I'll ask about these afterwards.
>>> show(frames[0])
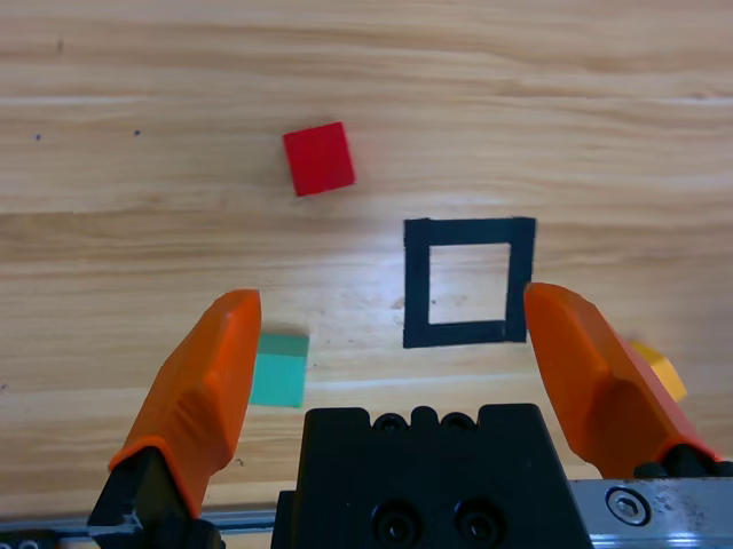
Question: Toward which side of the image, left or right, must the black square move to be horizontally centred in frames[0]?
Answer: left

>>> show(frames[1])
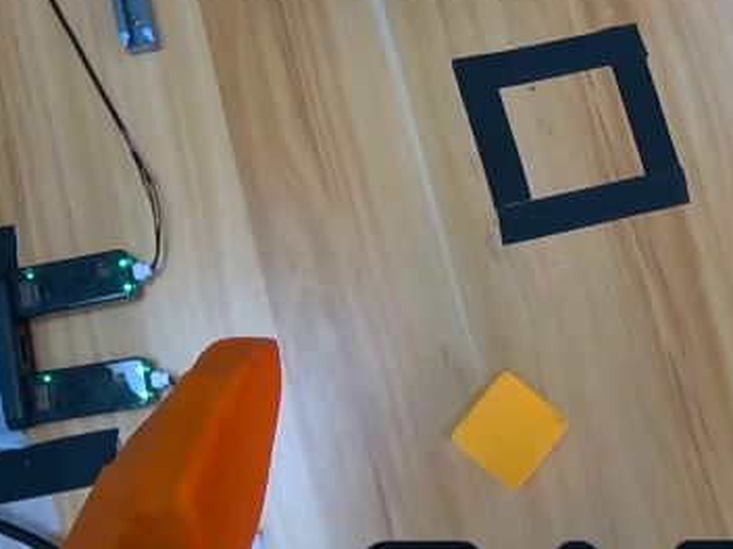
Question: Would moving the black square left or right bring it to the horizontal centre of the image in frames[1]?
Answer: left

